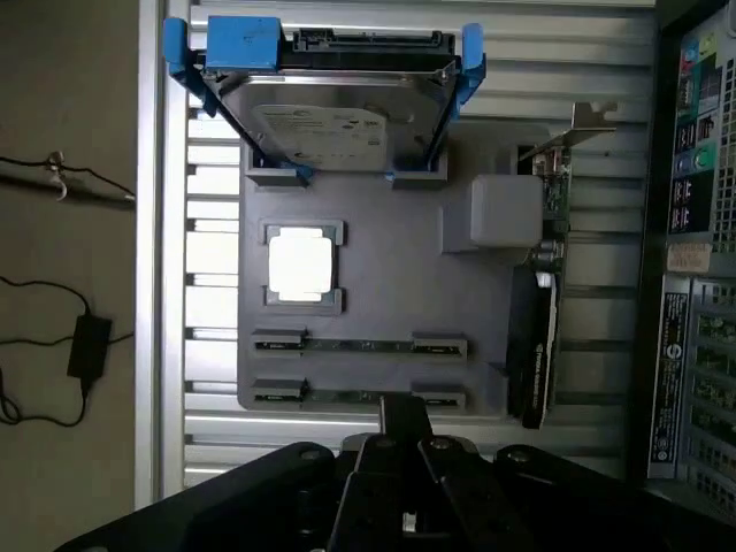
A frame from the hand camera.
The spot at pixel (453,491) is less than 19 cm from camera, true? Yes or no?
yes
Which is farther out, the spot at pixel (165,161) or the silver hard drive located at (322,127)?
the spot at pixel (165,161)
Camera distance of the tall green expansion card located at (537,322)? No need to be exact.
about 25 cm
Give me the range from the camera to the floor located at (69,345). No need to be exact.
about 122 cm
